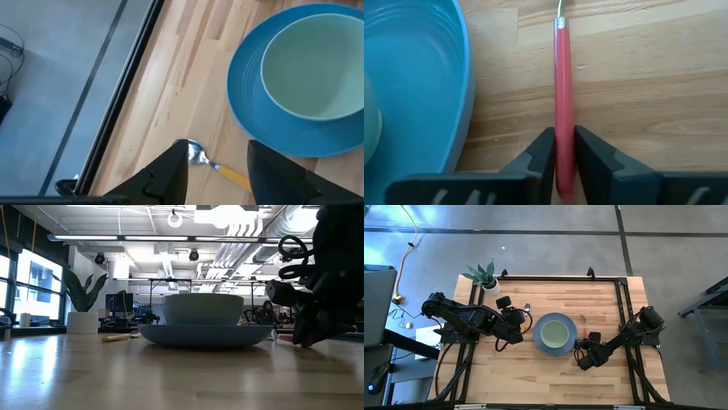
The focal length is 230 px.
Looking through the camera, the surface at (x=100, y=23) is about 233 centimetres away.
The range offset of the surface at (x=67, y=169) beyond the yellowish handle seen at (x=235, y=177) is 156 centimetres.
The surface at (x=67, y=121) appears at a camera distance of 211 centimetres.
